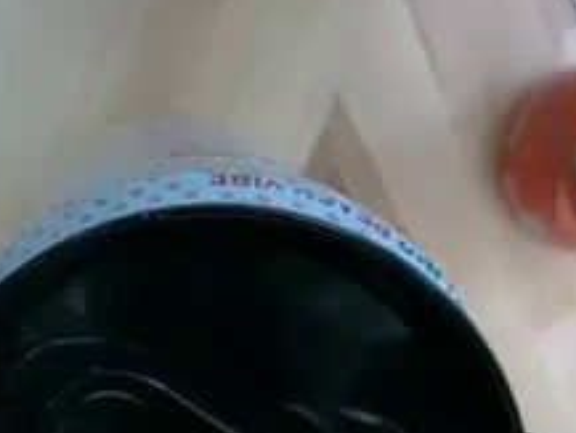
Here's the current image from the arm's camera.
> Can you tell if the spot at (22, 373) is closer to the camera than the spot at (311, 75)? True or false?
True
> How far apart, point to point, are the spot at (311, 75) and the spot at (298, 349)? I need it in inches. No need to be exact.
8
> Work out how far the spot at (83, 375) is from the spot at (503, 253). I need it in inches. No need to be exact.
11
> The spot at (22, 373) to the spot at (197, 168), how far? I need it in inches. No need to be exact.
1
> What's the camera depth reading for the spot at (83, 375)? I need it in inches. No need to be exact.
3
